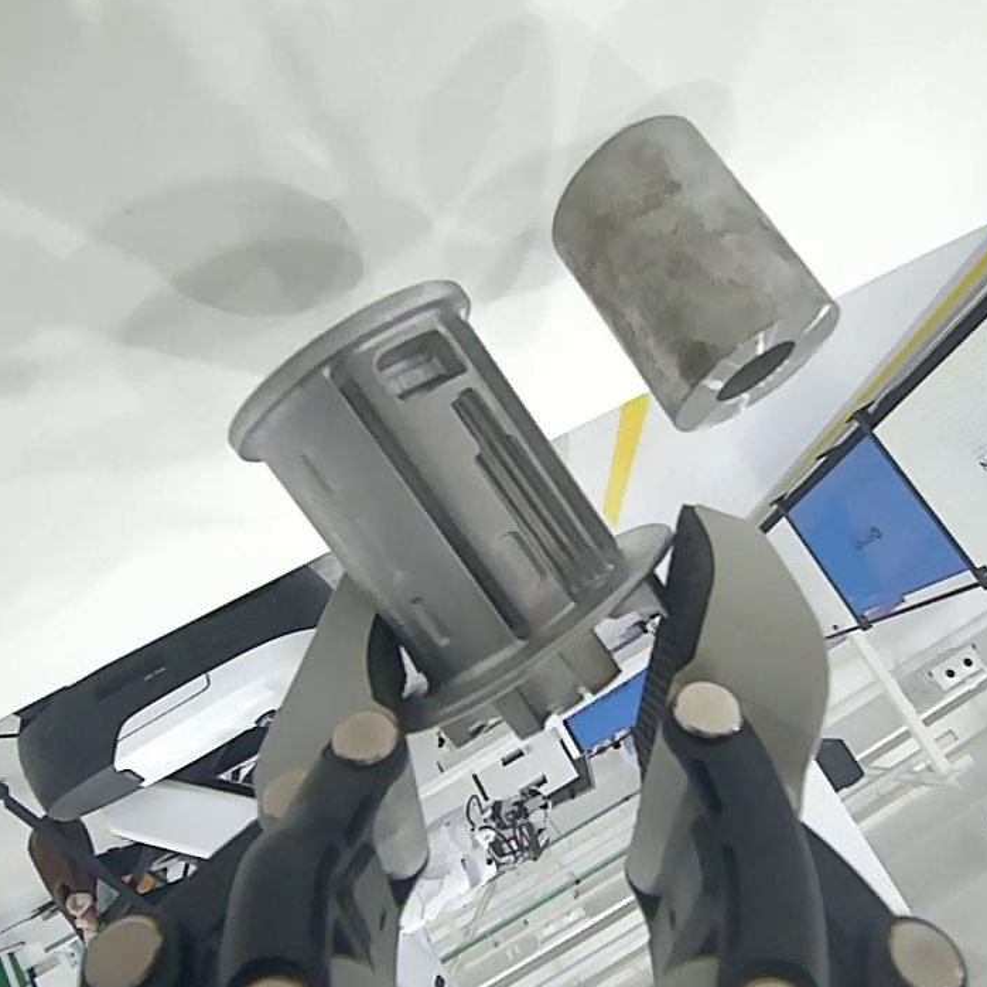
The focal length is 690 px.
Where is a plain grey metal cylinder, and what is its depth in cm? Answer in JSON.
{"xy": [690, 270], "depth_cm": 12.8}
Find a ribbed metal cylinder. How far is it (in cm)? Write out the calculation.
Pixel: (424, 497)
Opposite edges: (342, 323), (581, 696)
Apparent span = √((581 - 342)² + (696 - 323)²) = 443 px
Physical span ≈ 6.2 cm
Distance from the camera = focal length × physical span / apparent span = 690 × 6.2 / 443 = 9.7 cm
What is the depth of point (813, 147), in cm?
16.4
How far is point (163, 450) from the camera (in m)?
0.144
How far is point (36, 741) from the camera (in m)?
1.252
